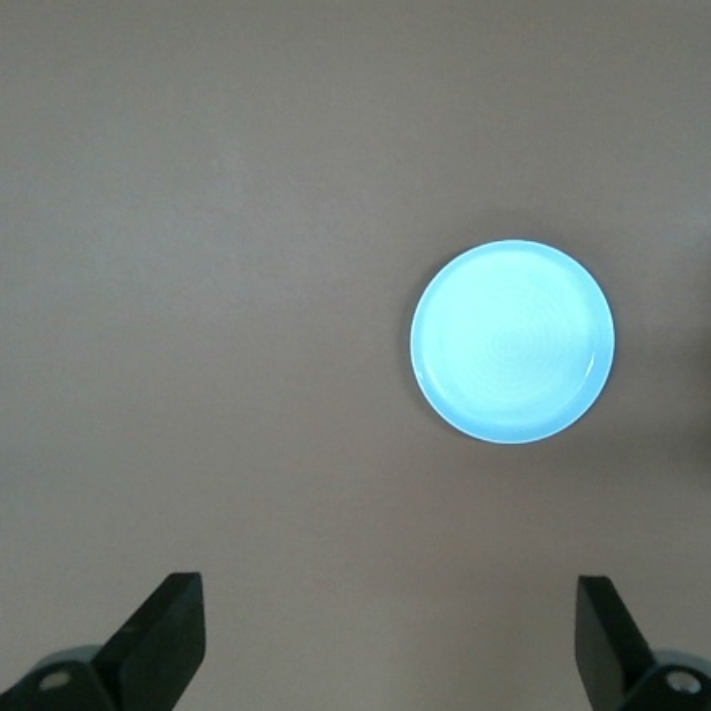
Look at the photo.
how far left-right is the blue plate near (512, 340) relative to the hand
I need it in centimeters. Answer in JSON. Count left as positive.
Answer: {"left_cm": -8.7}
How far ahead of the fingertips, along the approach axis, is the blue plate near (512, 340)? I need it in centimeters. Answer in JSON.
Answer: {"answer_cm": 43.1}
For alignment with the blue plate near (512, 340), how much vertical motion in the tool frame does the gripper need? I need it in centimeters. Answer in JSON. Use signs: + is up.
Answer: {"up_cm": 5.5}
